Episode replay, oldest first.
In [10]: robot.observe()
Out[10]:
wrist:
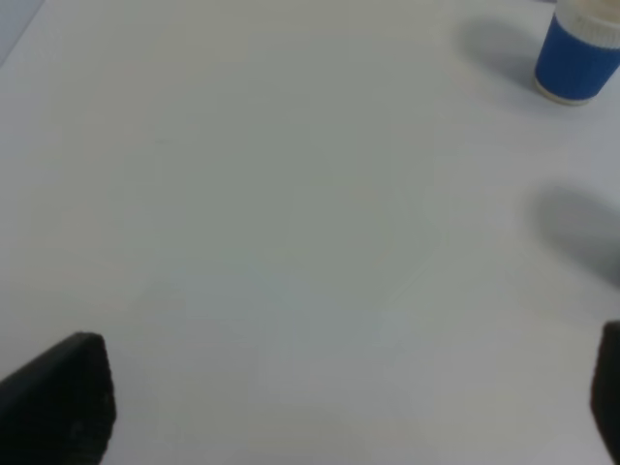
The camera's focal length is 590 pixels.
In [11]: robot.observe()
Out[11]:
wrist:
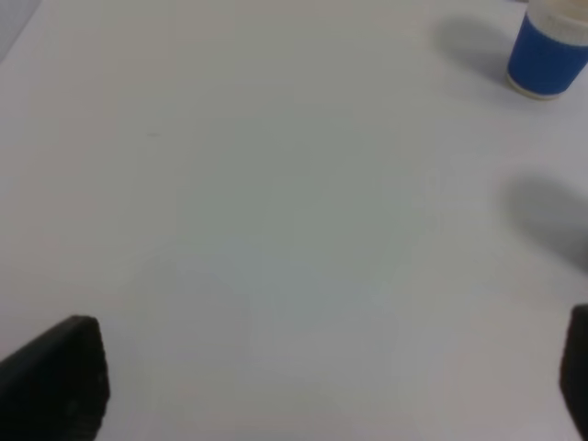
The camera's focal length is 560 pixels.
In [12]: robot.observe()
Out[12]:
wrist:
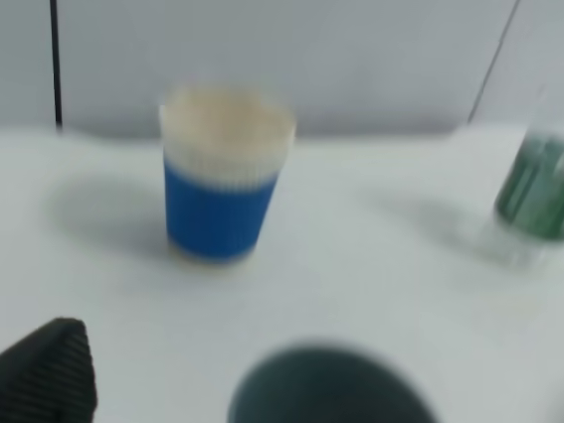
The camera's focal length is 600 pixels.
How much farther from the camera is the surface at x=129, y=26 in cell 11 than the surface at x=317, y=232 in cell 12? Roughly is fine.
17 cm
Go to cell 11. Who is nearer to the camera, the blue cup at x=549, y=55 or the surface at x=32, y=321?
the surface at x=32, y=321
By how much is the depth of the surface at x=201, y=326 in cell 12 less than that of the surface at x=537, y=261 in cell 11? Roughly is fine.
10 cm
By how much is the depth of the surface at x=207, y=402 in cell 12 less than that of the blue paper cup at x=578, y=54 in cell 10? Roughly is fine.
21 cm
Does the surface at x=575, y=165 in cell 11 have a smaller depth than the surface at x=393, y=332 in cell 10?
no
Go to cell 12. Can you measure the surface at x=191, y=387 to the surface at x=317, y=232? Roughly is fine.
17 cm
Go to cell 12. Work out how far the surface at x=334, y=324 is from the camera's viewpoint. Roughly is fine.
37 cm
